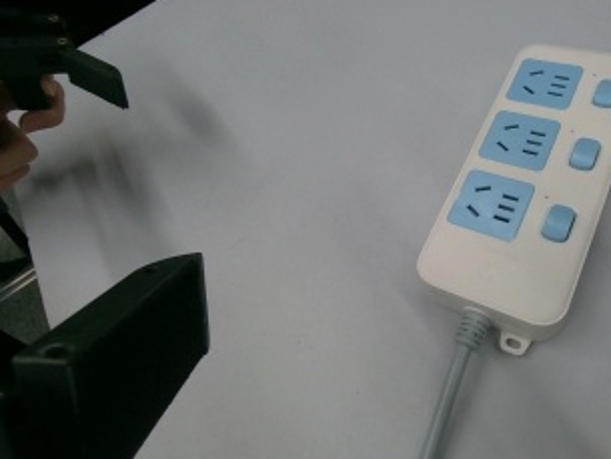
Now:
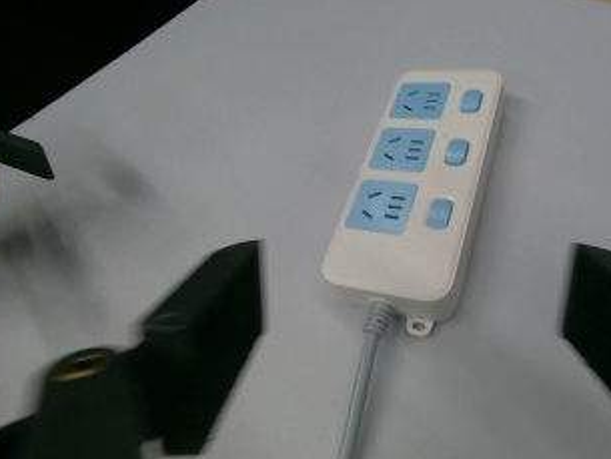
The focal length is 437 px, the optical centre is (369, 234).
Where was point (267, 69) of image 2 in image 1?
[359, 14]
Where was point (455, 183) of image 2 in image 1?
[580, 191]
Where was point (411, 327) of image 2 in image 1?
[505, 343]
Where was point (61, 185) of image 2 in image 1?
[129, 114]
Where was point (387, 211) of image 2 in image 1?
[496, 211]
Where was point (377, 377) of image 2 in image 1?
[460, 389]
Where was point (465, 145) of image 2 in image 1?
[596, 147]
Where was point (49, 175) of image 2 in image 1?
[124, 104]
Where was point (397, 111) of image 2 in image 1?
[516, 92]
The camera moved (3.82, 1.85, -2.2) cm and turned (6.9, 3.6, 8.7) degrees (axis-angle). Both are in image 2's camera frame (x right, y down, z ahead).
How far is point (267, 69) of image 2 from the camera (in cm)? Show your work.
Same point in image 1: (359, 14)
Lens distortion: small
Without the rotation = (359, 14) rotated by (-6.9, -3.6, -8.7) degrees = (305, 81)
Disparity in x = 305 - 267 = 38 px
Pixels from centre = 305 - 369 = -64 px
Depth = (focal length · move right - pixels from centre · move ahead) / disparity = (437 · 3.82 - (-64) · (-2.2)) / 38 = (1669.34 - 140.8) / 38 = 1528.54 / 38 = 40.2 cm
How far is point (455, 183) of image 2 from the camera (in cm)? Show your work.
Same point in image 1: (580, 191)
Lens distortion: small
Without the rotation = (580, 191) rotated by (-6.9, -3.6, -8.7) degrees = (541, 216)
Disparity in x = 541 - 455 = 86 px
Pixels from centre = 541 - 369 = 172 px
Depth = (focal length · move right - pixels from centre · move ahead) / disparity = (437 · 3.82 - 172 · (-2.2)) / 86 = (1669.34 - (-378.4)) / 86 = 2047.74 / 86 = 23.8 cm
